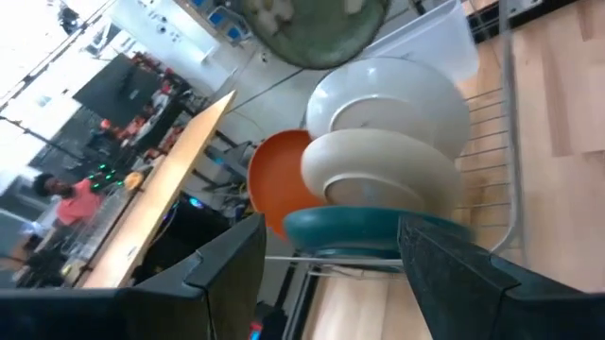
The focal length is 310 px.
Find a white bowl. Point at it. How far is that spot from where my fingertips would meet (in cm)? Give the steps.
Where the fingertips would meet: at (333, 226), depth ~ 11.0 cm
White bowl: at (369, 168), depth ~ 31.1 cm
Ahead = object depth - fingertip depth = 31.1 - 11.0 = 20.1 cm
Right of the fingertips ~ 5.5 cm
Down from the fingertips ~ -2.3 cm
Distance = sqrt(ahead**2 + right**2 + down**2) = sqrt(20.1**2 + 5.5**2 + (-2.3)**2) = 21.0 cm
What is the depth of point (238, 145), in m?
3.293
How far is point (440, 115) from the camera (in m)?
0.327
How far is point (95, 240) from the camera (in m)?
2.145
